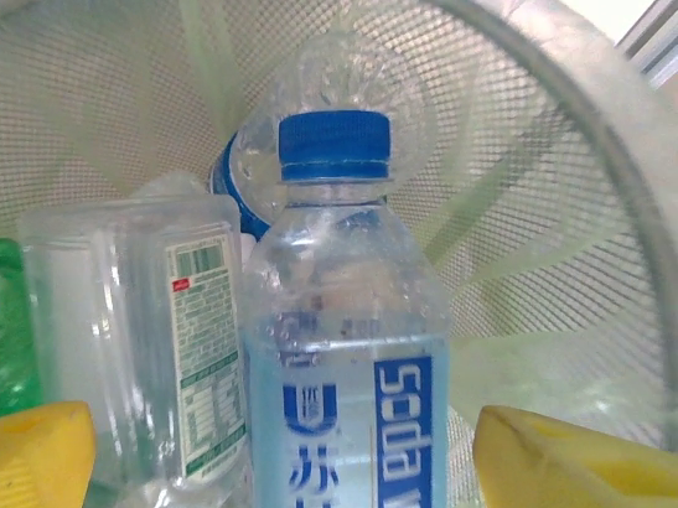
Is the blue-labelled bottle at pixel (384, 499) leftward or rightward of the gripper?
right
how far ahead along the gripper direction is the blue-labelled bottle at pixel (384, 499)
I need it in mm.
13
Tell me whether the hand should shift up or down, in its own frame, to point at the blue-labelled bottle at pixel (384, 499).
down
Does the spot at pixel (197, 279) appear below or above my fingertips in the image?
above
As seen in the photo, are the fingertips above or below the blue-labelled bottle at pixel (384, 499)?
above
